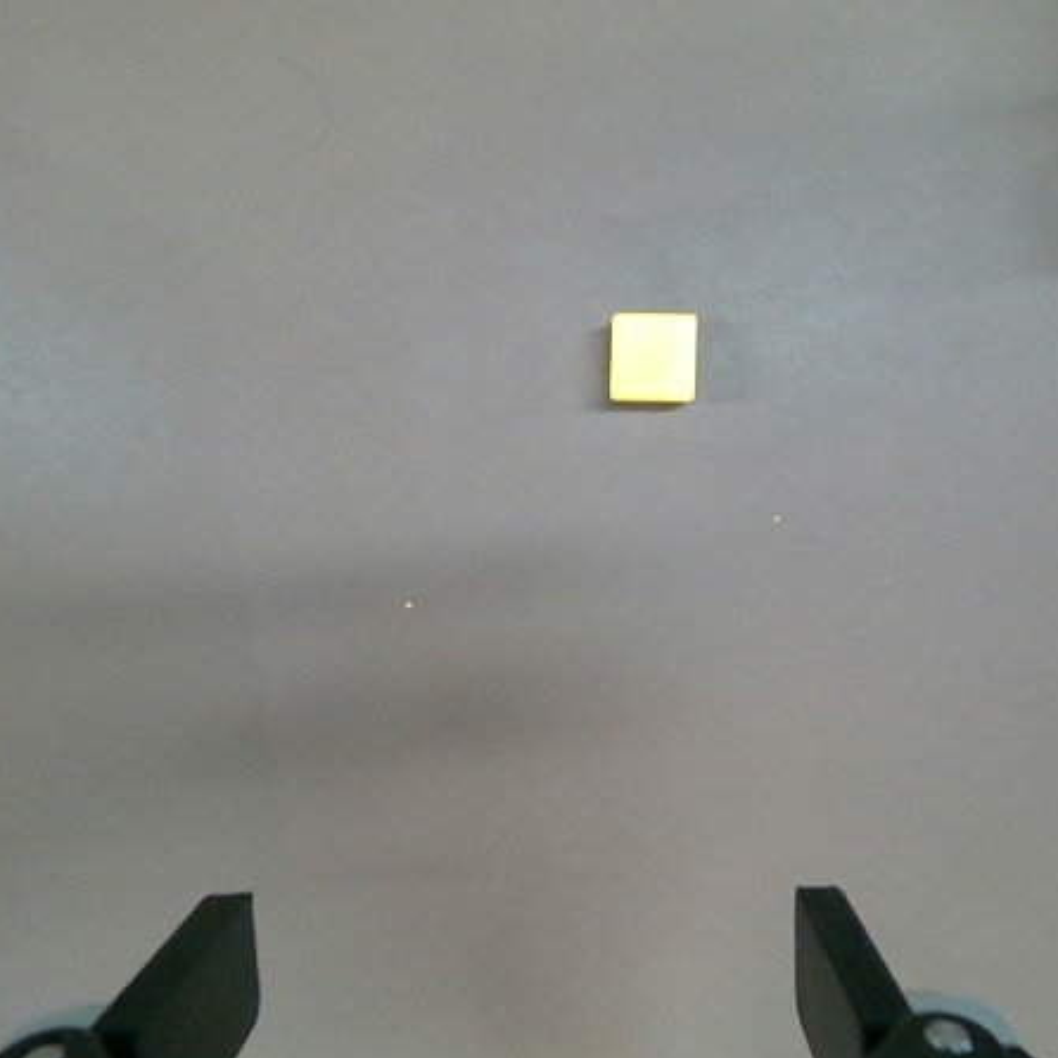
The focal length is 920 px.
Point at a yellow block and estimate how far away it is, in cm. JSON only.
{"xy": [655, 359], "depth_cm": 53.5}
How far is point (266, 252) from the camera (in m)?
0.571
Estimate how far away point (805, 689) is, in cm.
60.8
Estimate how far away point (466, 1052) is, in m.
0.659
